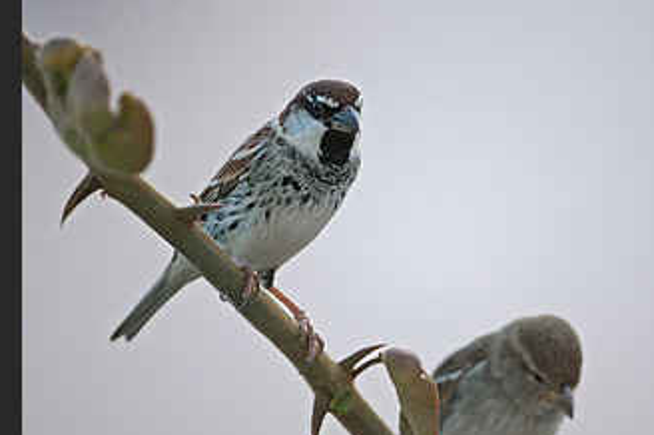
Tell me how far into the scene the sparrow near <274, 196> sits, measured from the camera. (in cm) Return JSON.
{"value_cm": 59.0}
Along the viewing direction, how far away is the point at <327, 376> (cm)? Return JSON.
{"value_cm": 35.7}
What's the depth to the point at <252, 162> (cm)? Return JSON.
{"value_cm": 61.1}
